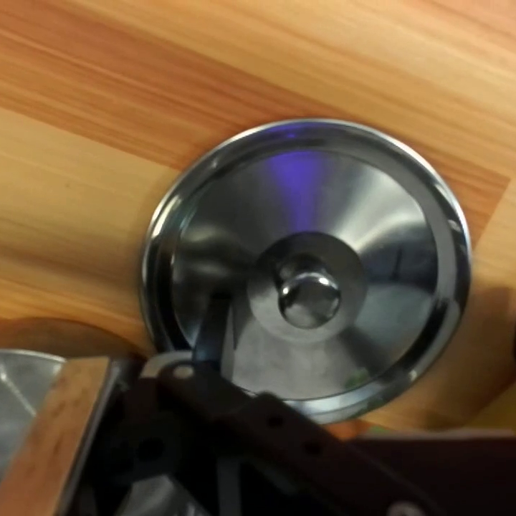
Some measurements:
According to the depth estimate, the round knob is six inches from the camera.
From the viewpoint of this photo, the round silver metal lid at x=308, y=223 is six inches away.
